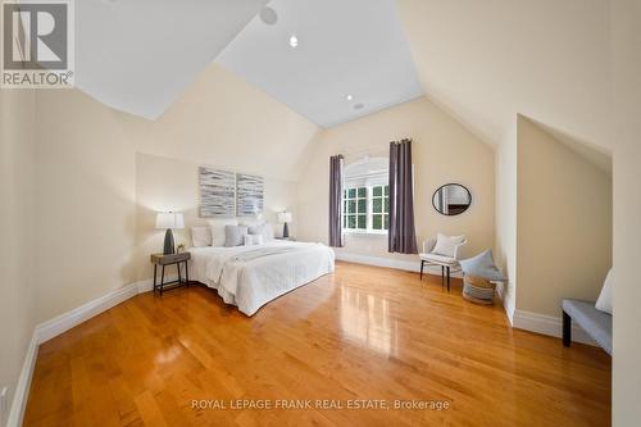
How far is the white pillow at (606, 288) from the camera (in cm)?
147.4
